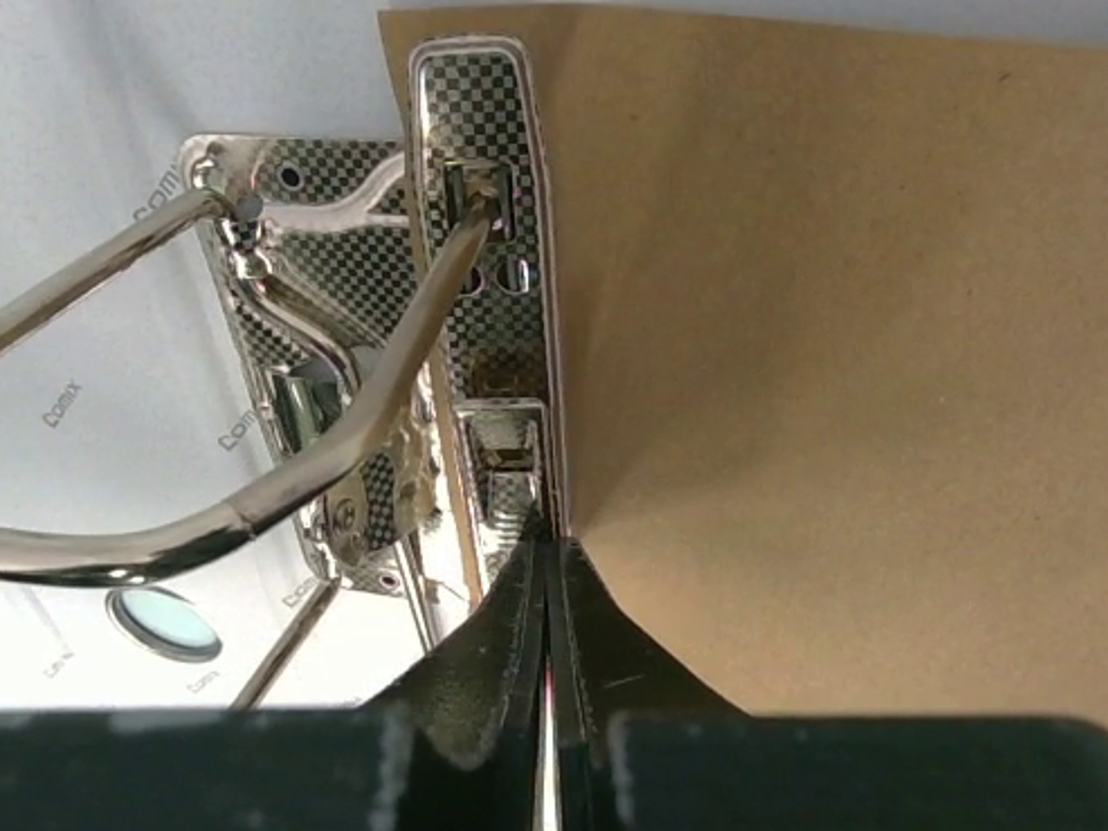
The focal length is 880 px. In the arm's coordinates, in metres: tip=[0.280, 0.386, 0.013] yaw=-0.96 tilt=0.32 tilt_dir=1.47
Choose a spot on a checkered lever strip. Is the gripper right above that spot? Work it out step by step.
Checkered lever strip: pixel (479, 178)
Going straight down, the gripper lands at: (547, 552)
Error right in the picture: about -0.005 m
Error up in the picture: about 0.067 m
Picture right, in the arm's axes = (cos(yaw), sin(yaw)) = (cos(-0.96), sin(-0.96)) = (0.574, -0.819)
Picture up, in the arm's axes = (-sin(yaw), cos(yaw)) = (0.819, 0.574)
Move = error right * picture right + error up * picture up = -0.005 * (0.574, -0.819) + 0.067 * (0.819, 0.574) = (0.052, 0.043) m
New position = tip + move = (0.280, 0.386) + (0.052, 0.043) = (0.332, 0.429) m
Distance to move = sqrt(0.052^2 + 0.043^2) = 0.067 m
Lined up (within 0.02 m)? 0.067 >= 0.02, so no
